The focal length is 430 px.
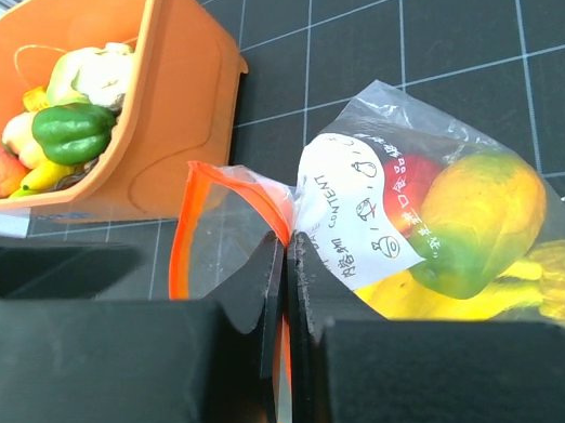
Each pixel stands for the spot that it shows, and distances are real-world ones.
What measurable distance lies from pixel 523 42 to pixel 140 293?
488 millimetres

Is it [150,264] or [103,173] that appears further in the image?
[150,264]

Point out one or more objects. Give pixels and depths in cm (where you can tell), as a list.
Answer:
- green pepper [74, 130]: 49.4 cm
- cauliflower [99, 69]: 49.4 cm
- white label [363, 216]

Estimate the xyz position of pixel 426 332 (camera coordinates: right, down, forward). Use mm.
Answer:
(12, 10, 35)

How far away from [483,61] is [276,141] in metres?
0.219

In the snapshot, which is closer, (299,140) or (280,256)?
(280,256)

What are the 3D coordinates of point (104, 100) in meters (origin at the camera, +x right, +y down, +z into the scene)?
(-0.213, -0.134, 0.505)

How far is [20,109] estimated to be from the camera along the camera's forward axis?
61.5 centimetres

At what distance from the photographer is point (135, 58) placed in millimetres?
353

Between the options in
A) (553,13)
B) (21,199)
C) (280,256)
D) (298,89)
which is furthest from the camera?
(298,89)

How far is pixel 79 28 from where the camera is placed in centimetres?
57.2

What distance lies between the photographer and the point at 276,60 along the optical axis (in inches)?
19.58

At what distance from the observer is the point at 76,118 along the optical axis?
49.3 cm

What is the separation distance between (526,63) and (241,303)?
1.188ft

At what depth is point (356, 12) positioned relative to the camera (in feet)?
1.475

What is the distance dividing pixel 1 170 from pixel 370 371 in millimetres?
624

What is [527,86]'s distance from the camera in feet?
1.104

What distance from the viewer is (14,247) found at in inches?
8.20
